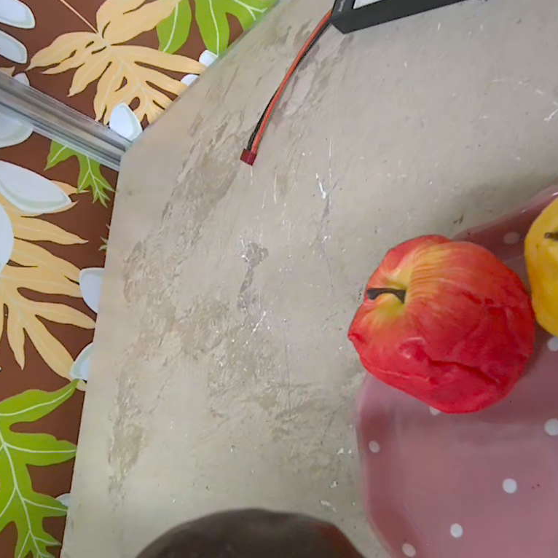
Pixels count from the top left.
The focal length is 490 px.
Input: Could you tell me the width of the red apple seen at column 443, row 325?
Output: My estimate is 72 millimeters.
